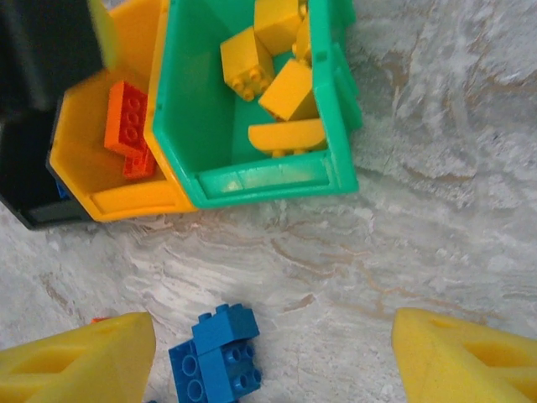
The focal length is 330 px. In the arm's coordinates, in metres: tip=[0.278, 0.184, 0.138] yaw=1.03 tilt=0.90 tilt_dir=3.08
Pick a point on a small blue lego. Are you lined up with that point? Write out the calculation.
Small blue lego: at (221, 374)
Where the gripper would land if lowered vertically: (378, 317)
Offset right in the picture ≈ -0.092 m
Offset up in the picture ≈ -0.032 m
Picture right, in the arm's axes = (cos(yaw), sin(yaw)) = (cos(1.03), sin(1.03)) = (0.515, 0.857)
Picture up, in the arm's axes = (-sin(yaw), cos(yaw)) = (-0.857, 0.515)
Move = offset right × picture right + offset up × picture up = -0.092 × (0.515, 0.857) + (-0.032) × (-0.857, 0.515) = (-0.020, -0.095) m
New position = tip + move = (0.278, 0.184) + (-0.020, -0.095) = (0.258, 0.089) m
Distance to move = √((-0.020)² + (-0.095)²) = 0.097 m
Lined up (within 0.02 m)? 0.097 ≥ 0.02, so no
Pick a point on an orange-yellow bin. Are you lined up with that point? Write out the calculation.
Orange-yellow bin: at (90, 170)
Where the gripper would land if lowered vertically: (378, 317)
Offset right in the picture ≈ -0.223 m
Offset up in the picture ≈ 0.127 m
Picture right, in the arm's axes = (cos(yaw), sin(yaw)) = (cos(1.03), sin(1.03)) = (0.515, 0.857)
Picture up, in the arm's axes = (-sin(yaw), cos(yaw)) = (-0.857, 0.515)
Move = offset right × picture right + offset up × picture up = -0.223 × (0.515, 0.857) + 0.127 × (-0.857, 0.515) = (-0.224, -0.126) m
New position = tip + move = (0.278, 0.184) + (-0.224, -0.126) = (0.054, 0.058) m
Distance to move = √((-0.224)² + (-0.126)²) = 0.257 m
Lined up (within 0.02 m)? 0.257 ≥ 0.02, so no
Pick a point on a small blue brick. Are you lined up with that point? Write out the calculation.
Small blue brick: at (233, 323)
Where the gripper would land if lowered vertically: (378, 317)
Offset right in the picture ≈ -0.086 m
Offset up in the picture ≈ -0.003 m
Picture right, in the arm's axes = (cos(yaw), sin(yaw)) = (cos(1.03), sin(1.03)) = (0.515, 0.857)
Picture up, in the arm's axes = (-sin(yaw), cos(yaw)) = (-0.857, 0.515)
Move = offset right × picture right + offset up × picture up = -0.086 × (0.515, 0.857) + (-0.003) × (-0.857, 0.515) = (-0.042, -0.075) m
New position = tip + move = (0.278, 0.184) + (-0.042, -0.075) = (0.236, 0.109) m
Distance to move = √((-0.042)² + (-0.075)²) = 0.086 m
Lined up (within 0.02 m)? 0.086 ≥ 0.02, so no
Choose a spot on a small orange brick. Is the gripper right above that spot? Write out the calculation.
Small orange brick: at (127, 101)
Where the gripper would land if lowered vertically: (378, 317)
Offset right in the picture ≈ -0.188 m
Offset up in the picture ≈ 0.189 m
Picture right, in the arm's axes = (cos(yaw), sin(yaw)) = (cos(1.03), sin(1.03)) = (0.515, 0.857)
Picture up, in the arm's axes = (-sin(yaw), cos(yaw)) = (-0.857, 0.515)
Move = offset right × picture right + offset up × picture up = -0.188 × (0.515, 0.857) + 0.189 × (-0.857, 0.515) = (-0.259, -0.064) m
New position = tip + move = (0.278, 0.184) + (-0.259, -0.064) = (0.019, 0.120) m
Distance to move = √((-0.259)² + (-0.064)²) = 0.267 m
Lined up (within 0.02 m)? 0.267 ≥ 0.02, so no
